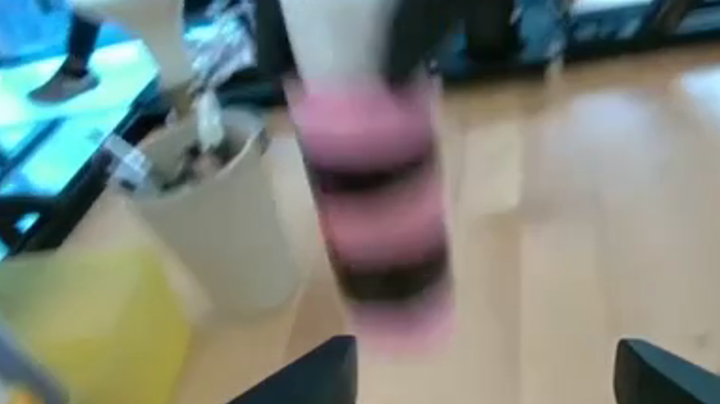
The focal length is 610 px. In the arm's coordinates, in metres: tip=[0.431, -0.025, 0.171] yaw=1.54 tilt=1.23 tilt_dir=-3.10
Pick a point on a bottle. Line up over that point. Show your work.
Bottle: at (371, 196)
Going straight down, the gripper lands: below the picture
Offset right in the picture ≈ -0.021 m
Offset up in the picture ≈ 0.040 m
Picture right, in the arm's axes = (cos(yaw), sin(yaw)) = (cos(1.54), sin(1.54)) = (0.031, 1.000)
Picture up, in the arm's axes = (-sin(yaw), cos(yaw)) = (-1.000, 0.031)
Move = offset right × picture right + offset up × picture up = -0.021 × (0.031, 1.000) + 0.040 × (-1.000, 0.031) = (-0.041, -0.020) m
Goal = tip + move = (0.431, -0.025) + (-0.041, -0.020) = (0.390, -0.045) m
Length of the move = √((-0.041)² + (-0.020)²) = 0.046 m
Lined up before moving (within 0.02 m)? 0.046 ≥ 0.02, so no
